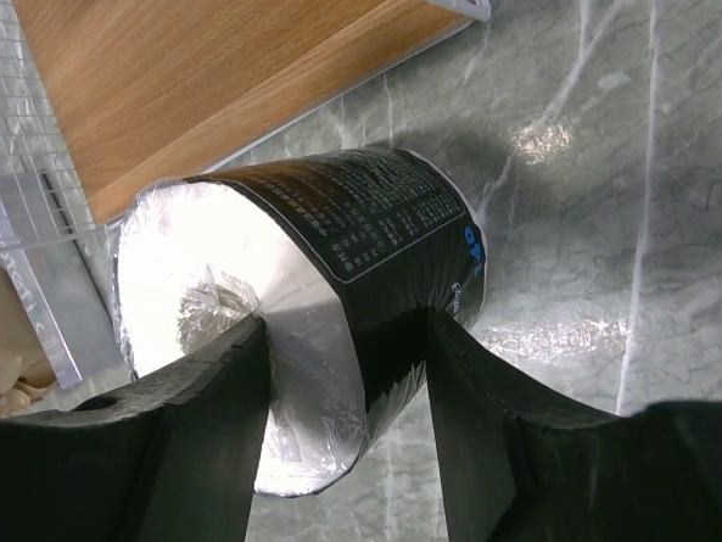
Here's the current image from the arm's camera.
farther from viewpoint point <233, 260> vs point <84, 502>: point <233, 260>
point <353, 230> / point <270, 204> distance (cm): 2.3
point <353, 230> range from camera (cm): 12.7
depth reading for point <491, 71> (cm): 17.5
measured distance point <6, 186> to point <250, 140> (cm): 24.7
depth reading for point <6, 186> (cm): 36.3
